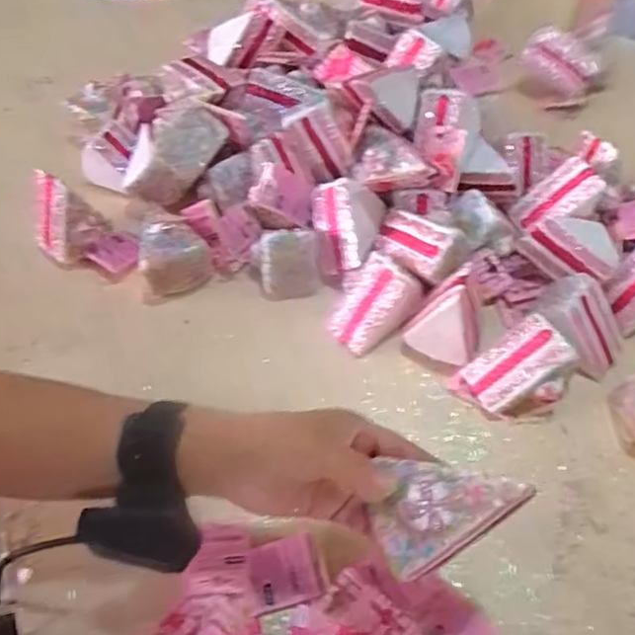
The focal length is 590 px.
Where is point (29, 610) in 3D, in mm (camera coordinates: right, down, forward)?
(-222, 226, 457)

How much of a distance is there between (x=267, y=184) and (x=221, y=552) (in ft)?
1.157

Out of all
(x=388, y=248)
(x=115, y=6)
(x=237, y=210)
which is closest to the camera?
(x=388, y=248)

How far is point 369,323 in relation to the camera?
569 millimetres

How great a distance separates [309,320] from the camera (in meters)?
0.601

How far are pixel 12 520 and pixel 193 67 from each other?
1.583 ft

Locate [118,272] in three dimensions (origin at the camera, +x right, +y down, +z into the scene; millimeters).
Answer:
(-215, -49, 637)

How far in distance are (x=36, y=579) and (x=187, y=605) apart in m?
0.129

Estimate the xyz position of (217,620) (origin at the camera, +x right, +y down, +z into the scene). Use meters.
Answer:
(-0.073, 0.223, 0.436)

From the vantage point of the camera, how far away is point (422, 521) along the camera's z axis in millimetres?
320

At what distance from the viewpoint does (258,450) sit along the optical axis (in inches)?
13.64

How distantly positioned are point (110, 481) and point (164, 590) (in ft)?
0.419

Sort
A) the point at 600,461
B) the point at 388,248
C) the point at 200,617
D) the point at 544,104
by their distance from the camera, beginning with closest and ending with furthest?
1. the point at 200,617
2. the point at 600,461
3. the point at 388,248
4. the point at 544,104

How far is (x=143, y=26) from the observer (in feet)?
3.325

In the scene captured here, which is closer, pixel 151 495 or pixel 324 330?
pixel 151 495

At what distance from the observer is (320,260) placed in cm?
61.5

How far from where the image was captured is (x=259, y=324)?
607 millimetres

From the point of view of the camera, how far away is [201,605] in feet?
1.444

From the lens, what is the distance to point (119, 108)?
0.708m

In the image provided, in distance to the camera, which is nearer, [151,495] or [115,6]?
[151,495]

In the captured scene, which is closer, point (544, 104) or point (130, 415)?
point (130, 415)

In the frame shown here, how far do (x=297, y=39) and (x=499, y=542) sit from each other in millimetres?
601

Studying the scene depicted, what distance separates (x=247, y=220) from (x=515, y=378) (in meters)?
0.323
